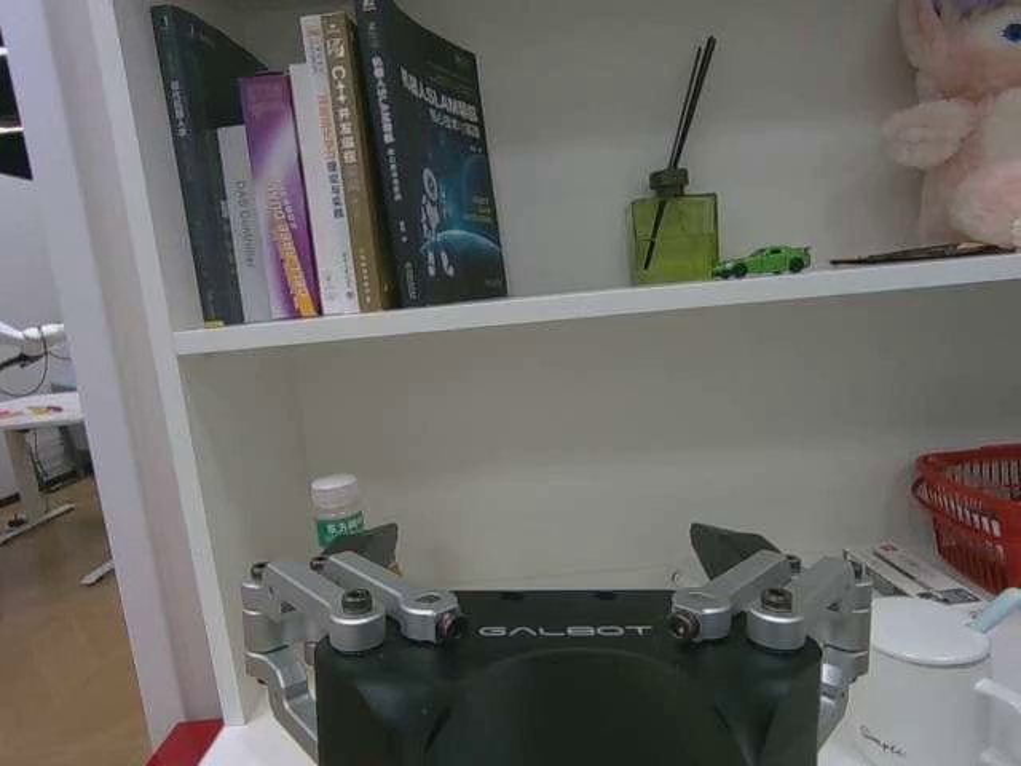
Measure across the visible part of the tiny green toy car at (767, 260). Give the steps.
Real size: about 7.3 cm
Opposite edges: (717, 265), (811, 257)
Size in the image = sqrt((811 - 717)^2 + (265 - 257)^2) = 94 px
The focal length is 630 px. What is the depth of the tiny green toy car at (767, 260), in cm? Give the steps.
Distance = focal length * real size / size in the image = 630 * 7.3 / 94 = 48.9 cm
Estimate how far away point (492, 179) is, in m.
0.68
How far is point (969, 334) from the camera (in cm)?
71.5
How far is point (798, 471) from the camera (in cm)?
74.3
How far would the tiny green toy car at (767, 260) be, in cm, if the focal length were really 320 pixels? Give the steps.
Distance = focal length * real size / size in the image = 320 * 7.3 / 94 = 24.9 cm
